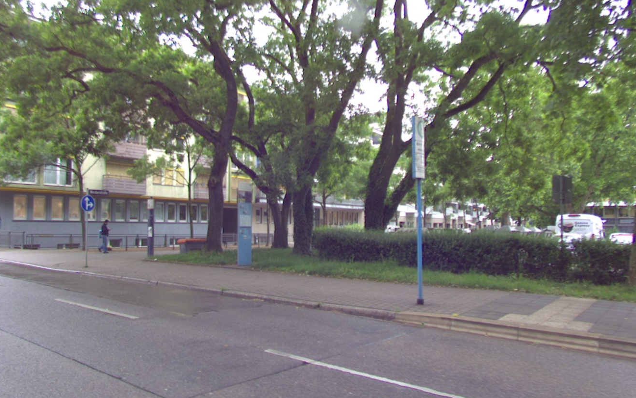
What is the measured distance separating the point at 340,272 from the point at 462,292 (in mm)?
3726

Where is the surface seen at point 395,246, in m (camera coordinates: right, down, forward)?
(2.42, 1.46, 15.28)

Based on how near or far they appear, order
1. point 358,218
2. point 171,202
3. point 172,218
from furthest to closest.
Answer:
1. point 358,218
2. point 172,218
3. point 171,202

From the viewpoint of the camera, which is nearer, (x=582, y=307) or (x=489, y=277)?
(x=582, y=307)

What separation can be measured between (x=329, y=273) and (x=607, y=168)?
162 feet

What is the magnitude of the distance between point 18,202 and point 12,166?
10272 millimetres

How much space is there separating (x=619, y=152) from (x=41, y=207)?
2024 inches

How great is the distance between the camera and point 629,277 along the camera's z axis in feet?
39.2

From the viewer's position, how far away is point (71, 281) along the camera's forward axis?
527 inches

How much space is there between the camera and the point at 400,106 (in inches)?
782

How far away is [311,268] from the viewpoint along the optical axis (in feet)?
47.1

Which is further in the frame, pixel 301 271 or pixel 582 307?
pixel 301 271

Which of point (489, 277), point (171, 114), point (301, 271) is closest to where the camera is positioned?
point (489, 277)

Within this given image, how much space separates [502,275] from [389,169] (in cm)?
822

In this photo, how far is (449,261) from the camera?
14.5m

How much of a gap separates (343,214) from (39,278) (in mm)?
53900

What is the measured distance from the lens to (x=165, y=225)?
41.9 meters

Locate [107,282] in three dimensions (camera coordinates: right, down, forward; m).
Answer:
(-6.11, 2.34, 13.44)

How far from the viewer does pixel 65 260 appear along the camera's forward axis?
2131 centimetres

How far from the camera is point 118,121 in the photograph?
76.0 feet

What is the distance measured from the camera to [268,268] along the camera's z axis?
592 inches

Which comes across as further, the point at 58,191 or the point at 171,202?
the point at 171,202

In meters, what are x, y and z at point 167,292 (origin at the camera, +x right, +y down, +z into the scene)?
(-3.68, 2.20, 11.43)
